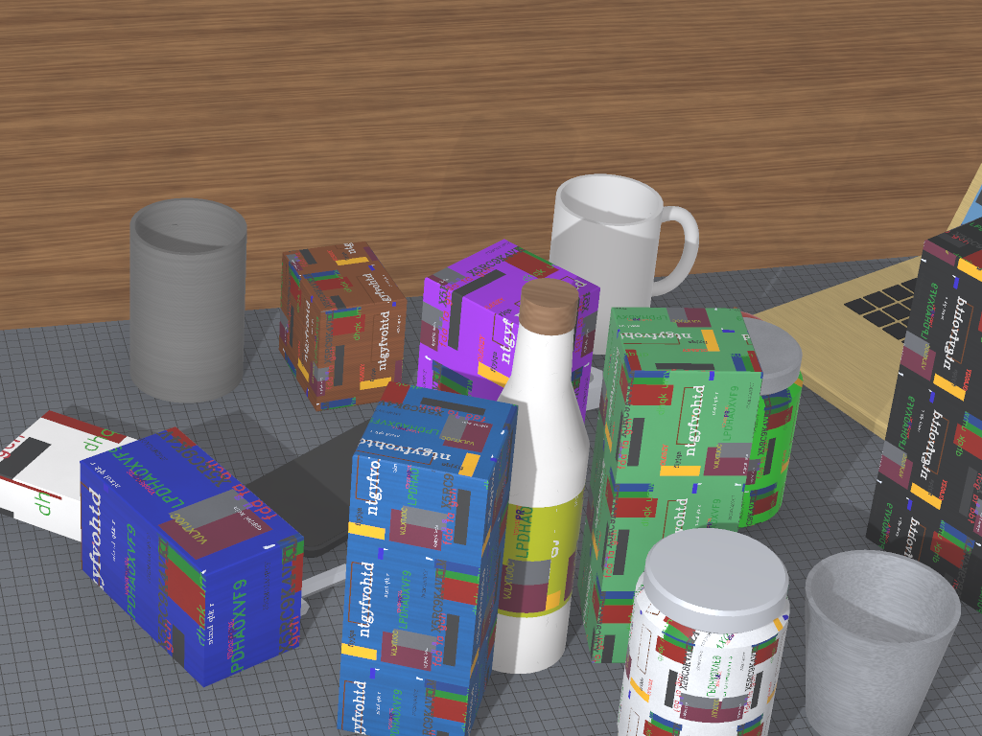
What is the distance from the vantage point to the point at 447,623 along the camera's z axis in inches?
49.59

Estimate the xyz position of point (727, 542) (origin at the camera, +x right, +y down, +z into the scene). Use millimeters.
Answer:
(124, 92, 1284)

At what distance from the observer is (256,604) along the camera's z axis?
1329 millimetres

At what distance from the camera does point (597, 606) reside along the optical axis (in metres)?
1.360

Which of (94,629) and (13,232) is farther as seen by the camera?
(13,232)

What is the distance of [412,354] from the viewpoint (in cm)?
164.0

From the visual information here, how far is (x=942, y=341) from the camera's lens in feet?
4.599

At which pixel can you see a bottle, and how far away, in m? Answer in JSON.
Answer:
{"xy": [542, 483], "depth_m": 1.296}

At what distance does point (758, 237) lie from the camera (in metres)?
3.375

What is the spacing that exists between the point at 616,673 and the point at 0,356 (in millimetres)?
486

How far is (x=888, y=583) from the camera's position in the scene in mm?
1351

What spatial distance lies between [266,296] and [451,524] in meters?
1.938

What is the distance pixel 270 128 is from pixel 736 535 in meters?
2.329

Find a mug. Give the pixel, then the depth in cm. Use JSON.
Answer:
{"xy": [617, 241], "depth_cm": 161.1}

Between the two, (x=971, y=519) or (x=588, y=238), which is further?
(x=588, y=238)

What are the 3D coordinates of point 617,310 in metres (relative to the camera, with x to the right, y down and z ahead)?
(0.068, -0.032, 1.324)

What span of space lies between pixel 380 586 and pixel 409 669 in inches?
2.13

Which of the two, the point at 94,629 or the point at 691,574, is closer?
the point at 691,574

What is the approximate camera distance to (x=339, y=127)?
11.659ft
